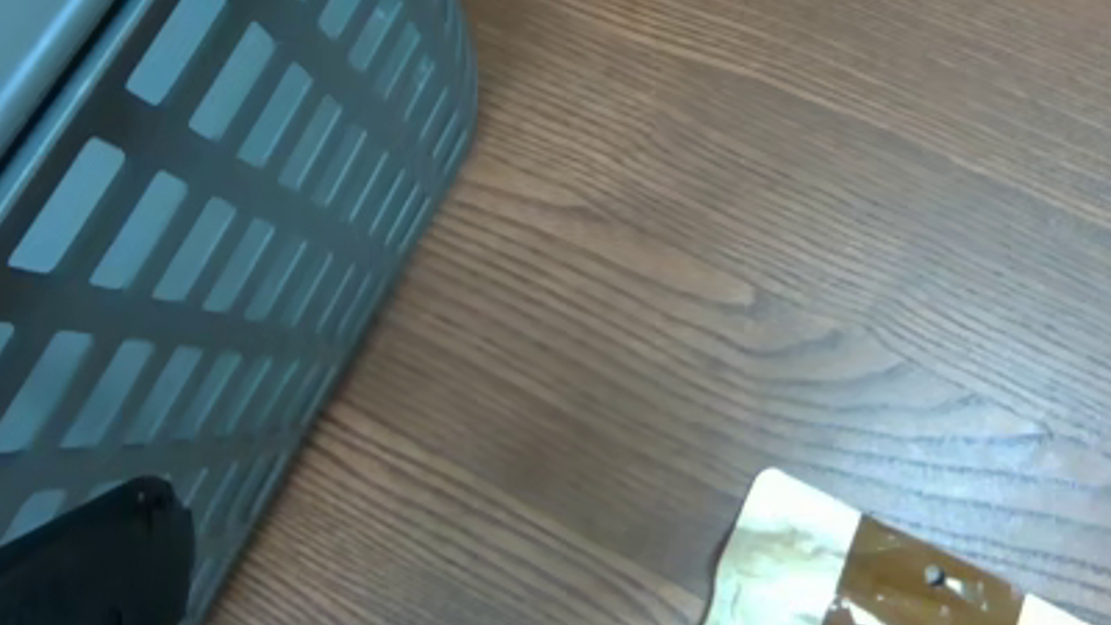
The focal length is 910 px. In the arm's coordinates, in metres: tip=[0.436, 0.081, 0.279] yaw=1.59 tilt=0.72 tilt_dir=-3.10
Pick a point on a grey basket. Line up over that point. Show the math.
Grey basket: at (95, 220)
Where the gripper would land: (671, 479)
Gap right in the image ≈ -0.102 m
Gap up in the image ≈ 0.048 m
Image right, in the arm's axes = (cos(yaw), sin(yaw)) = (cos(1.59), sin(1.59)) = (-0.019, 1.000)
Image up, in the arm's axes = (-sin(yaw), cos(yaw)) = (-1.000, -0.019)
Move = gap right * image right + gap up * image up = -0.102 * (-0.019, 1.000) + 0.048 * (-1.000, -0.019) = (-0.046, -0.103) m
New position = tip + move = (0.436, 0.081) + (-0.046, -0.103) = (0.390, -0.022) m
Length of the move = sqrt((-0.046)^2 + (-0.103)^2) = 0.113 m
Already lined up (within 0.02 m)? 0.113 >= 0.02, so no
